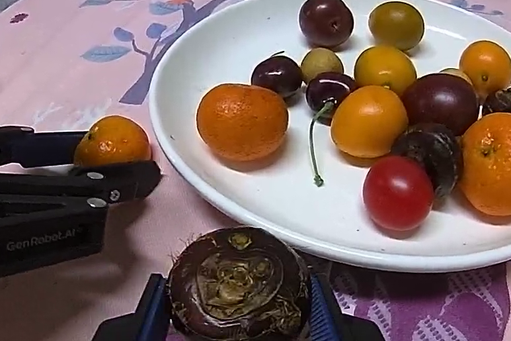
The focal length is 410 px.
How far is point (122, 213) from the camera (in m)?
0.200
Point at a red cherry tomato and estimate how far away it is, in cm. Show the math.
Pixel: (396, 189)
Endpoints: (397, 156), (397, 232)
Size in the image = 232 − 156 = 76 px
True size ≈ 3.0 cm
Depth = focal length × true size / size in the image = 410 × 3.0 / 76 = 16.2 cm
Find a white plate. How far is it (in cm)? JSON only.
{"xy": [327, 222], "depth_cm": 17.4}
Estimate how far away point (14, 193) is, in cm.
13.5
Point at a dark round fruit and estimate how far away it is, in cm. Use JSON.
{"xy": [327, 22], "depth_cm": 25.8}
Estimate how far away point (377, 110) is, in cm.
17.8
